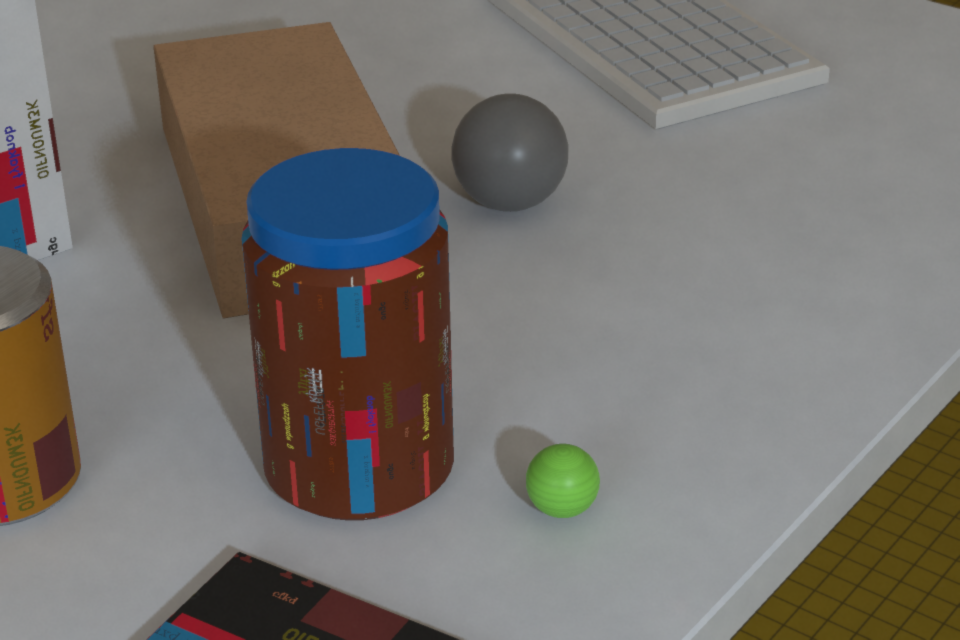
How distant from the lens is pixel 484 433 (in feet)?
3.038

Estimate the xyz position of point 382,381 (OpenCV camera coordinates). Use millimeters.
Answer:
(-42, 26, 826)

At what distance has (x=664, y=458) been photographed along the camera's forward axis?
2.978 ft

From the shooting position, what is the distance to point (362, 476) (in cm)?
85.1

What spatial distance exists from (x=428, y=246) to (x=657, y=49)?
46.6 centimetres

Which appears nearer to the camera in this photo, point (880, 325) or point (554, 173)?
point (880, 325)

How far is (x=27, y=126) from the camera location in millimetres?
1021

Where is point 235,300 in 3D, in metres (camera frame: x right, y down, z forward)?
(-0.128, -0.010, 1.008)

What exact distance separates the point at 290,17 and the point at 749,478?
0.576m

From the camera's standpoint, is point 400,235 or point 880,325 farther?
point 880,325

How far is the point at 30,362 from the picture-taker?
83.5 centimetres

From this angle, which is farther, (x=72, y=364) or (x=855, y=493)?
(x=72, y=364)

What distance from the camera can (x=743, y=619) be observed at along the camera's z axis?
851 millimetres

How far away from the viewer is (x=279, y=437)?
0.856 m

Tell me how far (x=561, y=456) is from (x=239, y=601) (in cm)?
15.6

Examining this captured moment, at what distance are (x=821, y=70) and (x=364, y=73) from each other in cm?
29.4

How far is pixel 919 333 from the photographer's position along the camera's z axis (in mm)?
993
